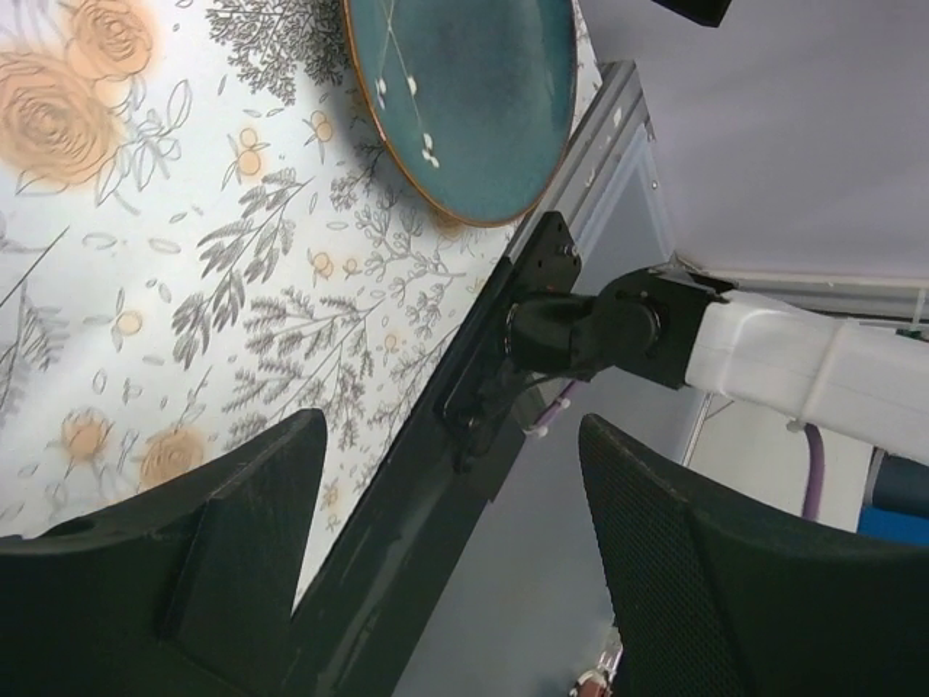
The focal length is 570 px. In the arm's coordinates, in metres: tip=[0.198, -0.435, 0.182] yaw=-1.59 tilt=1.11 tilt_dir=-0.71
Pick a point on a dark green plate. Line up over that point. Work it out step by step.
Dark green plate: pixel (466, 80)
Where the gripper would land: (170, 367)
Error right in the picture ≈ 0.179 m
Error up in the picture ≈ 0.160 m
Picture right, in the arm's axes = (cos(yaw), sin(yaw)) = (cos(-1.59), sin(-1.59)) = (-0.019, -1.000)
Picture up, in the arm's axes = (-sin(yaw), cos(yaw)) = (1.000, -0.019)
Move = error right · picture right + error up · picture up = 0.179 · (-0.019, -1.000) + 0.160 · (1.000, -0.019) = (0.157, -0.182) m
Goal = tip + move = (0.198, -0.435) + (0.157, -0.182) = (0.355, -0.617) m
Distance to move = √(0.157² + (-0.182)²) = 0.240 m
Lined up to begin with (within 0.02 m)? 0.240 ≥ 0.02, so no
